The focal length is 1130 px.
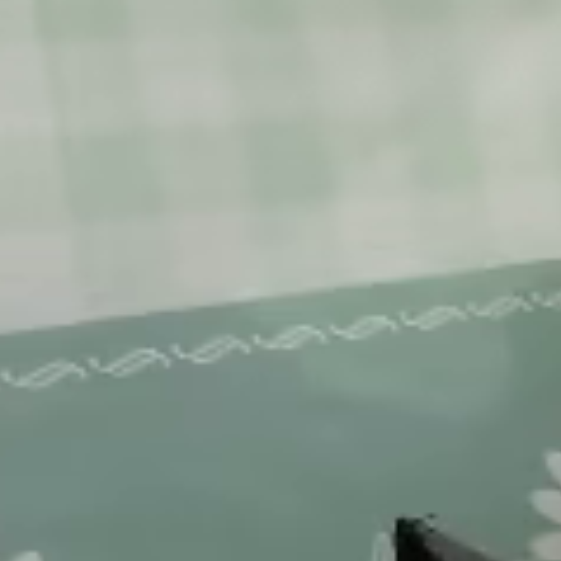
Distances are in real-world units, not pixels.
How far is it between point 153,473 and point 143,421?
0.020 metres

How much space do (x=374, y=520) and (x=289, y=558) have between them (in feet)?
0.134

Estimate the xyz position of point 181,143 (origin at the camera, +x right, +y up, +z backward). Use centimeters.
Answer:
(-4.0, 5.5, -46.5)

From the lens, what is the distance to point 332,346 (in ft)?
1.544

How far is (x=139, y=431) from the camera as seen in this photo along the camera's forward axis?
16.88 inches

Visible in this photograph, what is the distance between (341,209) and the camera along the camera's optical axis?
0.487 meters

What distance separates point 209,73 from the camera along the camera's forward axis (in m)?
0.477

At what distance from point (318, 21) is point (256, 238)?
0.104m

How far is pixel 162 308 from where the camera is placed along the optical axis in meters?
0.446

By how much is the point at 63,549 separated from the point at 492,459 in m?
0.190

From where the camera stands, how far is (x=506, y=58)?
538 millimetres

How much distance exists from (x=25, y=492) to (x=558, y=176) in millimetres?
284

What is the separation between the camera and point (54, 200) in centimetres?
43.8

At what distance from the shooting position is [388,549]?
18.03 inches

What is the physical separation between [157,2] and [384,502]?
0.226 metres

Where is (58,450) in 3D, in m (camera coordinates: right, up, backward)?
(-0.082, -0.063, -0.415)

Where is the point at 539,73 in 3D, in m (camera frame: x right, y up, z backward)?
(0.119, 0.095, -0.544)

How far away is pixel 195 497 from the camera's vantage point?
431 mm
